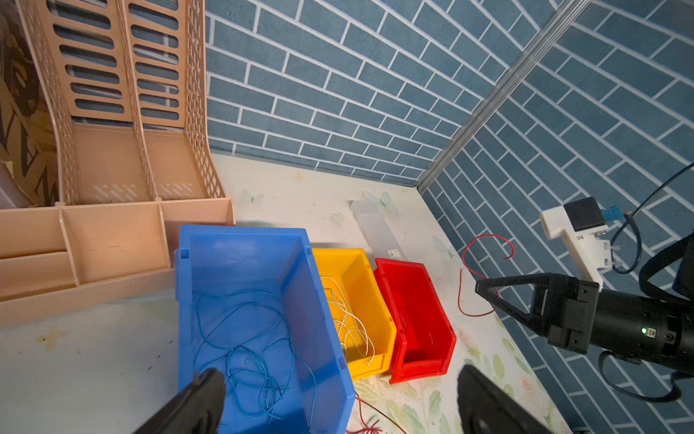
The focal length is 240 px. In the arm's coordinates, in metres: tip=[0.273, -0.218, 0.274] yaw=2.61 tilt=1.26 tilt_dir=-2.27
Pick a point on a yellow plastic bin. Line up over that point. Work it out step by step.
Yellow plastic bin: at (343, 264)
Spot straight below the gripper: below the picture
Gap right in the picture: about 0.120 m
Gap up in the picture: about 0.225 m
Picture right, in the arm's axes = (cos(yaw), sin(yaw)) = (cos(2.61), sin(2.61)) = (-0.862, 0.507)
Picture up, in the arm's axes = (-sin(yaw), cos(yaw)) = (-0.507, -0.862)
Move = gap right * picture right + gap up * picture up = 0.120 * (-0.862, 0.507) + 0.225 * (-0.507, -0.862) = (-0.218, -0.133) m
Target = tip + move = (0.273, -0.218) + (-0.218, -0.133) = (0.055, -0.351) m
Length of the move = sqrt((-0.218)^2 + (-0.133)^2) = 0.255 m
Already lined up (within 0.02 m)? 0.255 >= 0.02, so no
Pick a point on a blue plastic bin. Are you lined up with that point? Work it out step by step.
Blue plastic bin: at (249, 261)
Spot straight below the gripper: below the picture
Gap right in the picture: about -0.032 m
Gap up in the picture: about 0.175 m
Picture right, in the arm's axes = (cos(yaw), sin(yaw)) = (cos(2.61), sin(2.61)) = (-0.862, 0.507)
Picture up, in the arm's axes = (-sin(yaw), cos(yaw)) = (-0.507, -0.862)
Move = gap right * picture right + gap up * picture up = -0.032 * (-0.862, 0.507) + 0.175 * (-0.507, -0.862) = (-0.061, -0.167) m
Target = tip + move = (0.273, -0.218) + (-0.061, -0.167) = (0.212, -0.385) m
Length of the move = sqrt((-0.061)^2 + (-0.167)^2) = 0.178 m
Lined up (within 0.02 m)? 0.178 >= 0.02, so no
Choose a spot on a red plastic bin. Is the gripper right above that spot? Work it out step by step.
Red plastic bin: at (425, 339)
Spot straight below the gripper: below the picture
Gap right in the picture: about 0.297 m
Gap up in the picture: about 0.139 m
Picture right, in the arm's axes = (cos(yaw), sin(yaw)) = (cos(2.61), sin(2.61)) = (-0.862, 0.507)
Picture up, in the arm's axes = (-sin(yaw), cos(yaw)) = (-0.507, -0.862)
Move = gap right * picture right + gap up * picture up = 0.297 * (-0.862, 0.507) + 0.139 * (-0.507, -0.862) = (-0.326, 0.031) m
Target = tip + move = (0.273, -0.218) + (-0.326, 0.031) = (-0.053, -0.187) m
Length of the move = sqrt((-0.326)^2 + 0.031^2) = 0.327 m
Lined up (within 0.02 m)? 0.327 >= 0.02, so no
